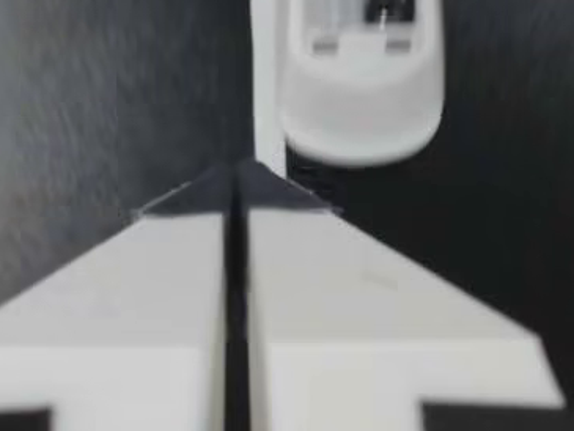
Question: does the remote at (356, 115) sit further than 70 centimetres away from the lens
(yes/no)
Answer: no

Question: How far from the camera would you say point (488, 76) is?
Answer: approximately 29.7 centimetres

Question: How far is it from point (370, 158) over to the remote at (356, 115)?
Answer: approximately 1.4 centimetres

